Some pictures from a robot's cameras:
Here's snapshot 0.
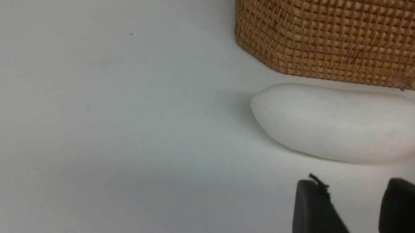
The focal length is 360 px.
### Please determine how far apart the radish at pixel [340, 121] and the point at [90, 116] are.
About 7.0 inches apart.

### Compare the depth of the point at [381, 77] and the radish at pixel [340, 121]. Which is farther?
The point at [381, 77] is further away.

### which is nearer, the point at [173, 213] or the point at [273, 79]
It looks like the point at [173, 213] is nearer.

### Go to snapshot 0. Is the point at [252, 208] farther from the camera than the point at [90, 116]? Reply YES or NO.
NO

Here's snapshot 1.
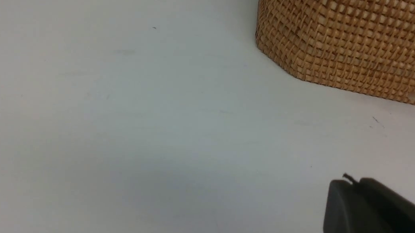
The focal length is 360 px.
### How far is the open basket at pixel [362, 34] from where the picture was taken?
It's about 11.7 inches away.

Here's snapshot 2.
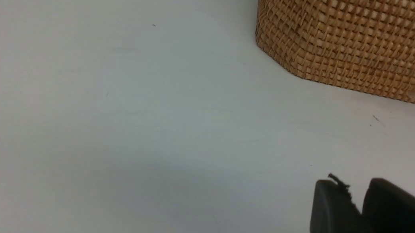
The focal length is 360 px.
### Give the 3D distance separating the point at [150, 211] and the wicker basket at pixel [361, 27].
8.7 inches or so.

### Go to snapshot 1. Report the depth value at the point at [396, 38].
Depth: 11.8 inches.

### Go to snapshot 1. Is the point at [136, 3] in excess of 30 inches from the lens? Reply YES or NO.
NO

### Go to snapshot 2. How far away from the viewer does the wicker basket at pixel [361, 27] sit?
I'd say 11.6 inches.

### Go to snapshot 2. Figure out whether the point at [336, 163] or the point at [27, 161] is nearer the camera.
The point at [27, 161].

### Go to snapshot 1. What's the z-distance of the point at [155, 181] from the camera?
It's about 9.2 inches away.

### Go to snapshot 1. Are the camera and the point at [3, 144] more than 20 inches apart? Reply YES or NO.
NO

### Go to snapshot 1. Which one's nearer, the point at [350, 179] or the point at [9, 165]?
The nearer one is the point at [9, 165].

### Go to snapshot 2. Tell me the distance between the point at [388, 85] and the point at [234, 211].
I get 8.1 inches.

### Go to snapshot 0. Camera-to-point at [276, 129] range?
The depth is 10.2 inches.

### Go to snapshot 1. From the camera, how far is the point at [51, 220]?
About 8.0 inches from the camera.

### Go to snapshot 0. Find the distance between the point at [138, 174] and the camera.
It's roughly 9.4 inches from the lens.

